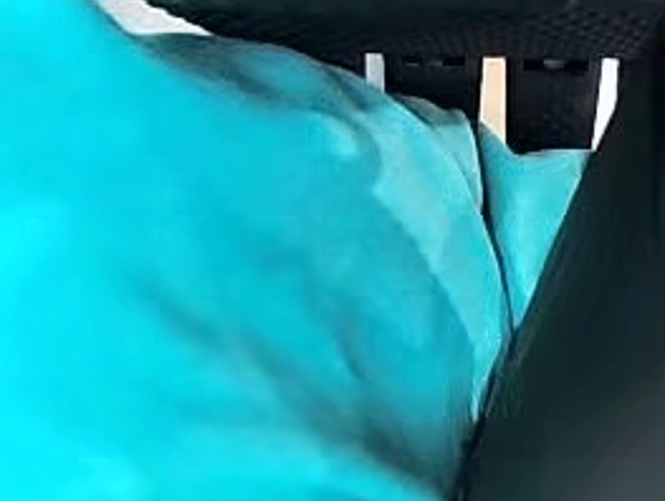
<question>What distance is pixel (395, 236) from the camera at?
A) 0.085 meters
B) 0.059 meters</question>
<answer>A</answer>
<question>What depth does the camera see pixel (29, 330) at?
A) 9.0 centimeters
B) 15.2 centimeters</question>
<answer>A</answer>
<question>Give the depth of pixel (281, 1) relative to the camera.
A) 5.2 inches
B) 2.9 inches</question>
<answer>B</answer>
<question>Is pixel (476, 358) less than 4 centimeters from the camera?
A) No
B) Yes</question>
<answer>A</answer>
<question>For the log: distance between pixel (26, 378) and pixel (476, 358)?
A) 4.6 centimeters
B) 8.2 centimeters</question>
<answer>A</answer>
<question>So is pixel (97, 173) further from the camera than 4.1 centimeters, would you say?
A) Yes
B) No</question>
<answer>A</answer>
